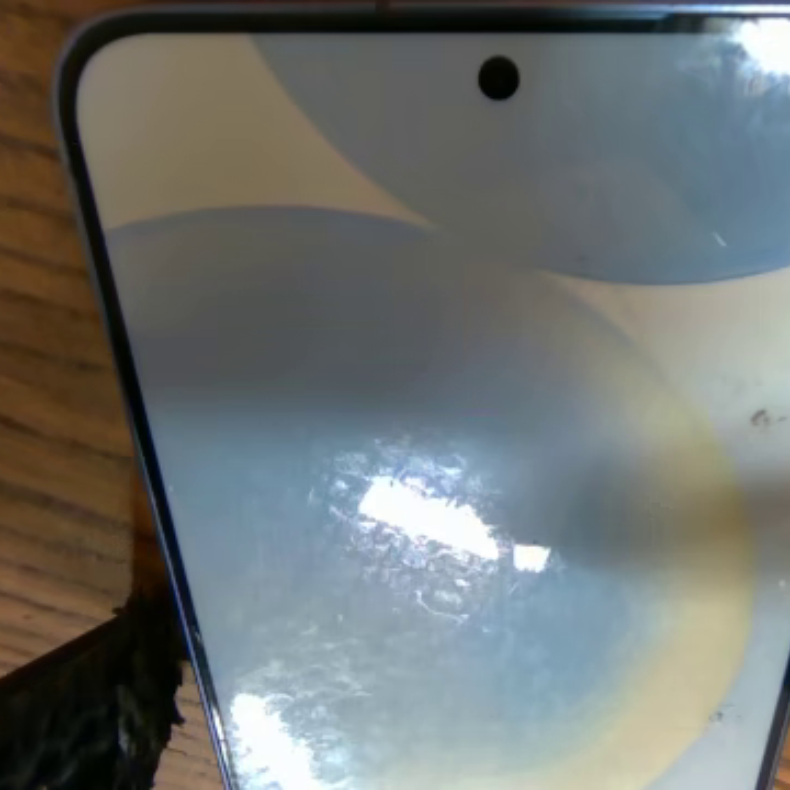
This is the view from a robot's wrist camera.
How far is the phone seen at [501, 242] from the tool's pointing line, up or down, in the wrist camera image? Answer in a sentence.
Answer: Viewed through the wrist-mounted camera, the phone seen at [501, 242] is displaced vertically from the gripper's boresight by 56 millimetres up.
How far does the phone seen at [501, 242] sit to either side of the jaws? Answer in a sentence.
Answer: The left/right displacement of the phone seen at [501, 242] relative to the tool tip is 1 millimetre right.
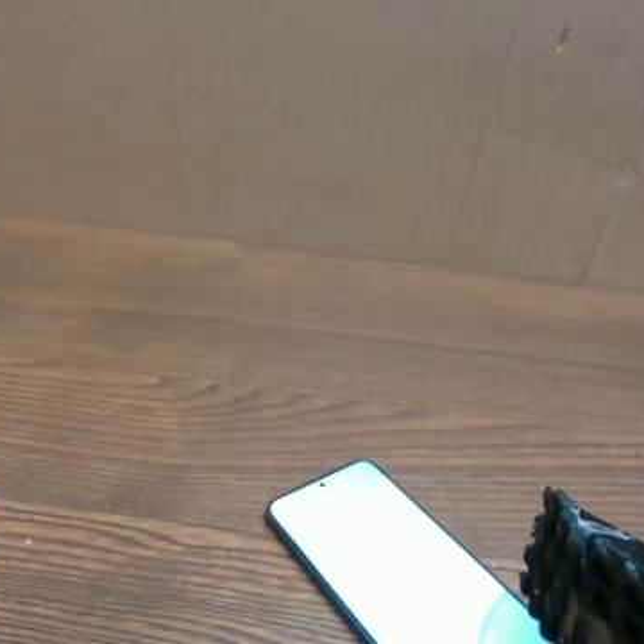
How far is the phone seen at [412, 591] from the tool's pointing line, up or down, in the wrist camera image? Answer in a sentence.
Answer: Viewed through the wrist-mounted camera, the phone seen at [412, 591] is displaced vertically from the gripper's boresight by 159 millimetres down.
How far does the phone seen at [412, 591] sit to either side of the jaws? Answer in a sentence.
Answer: The left/right displacement of the phone seen at [412, 591] relative to the tool tip is 70 millimetres right.
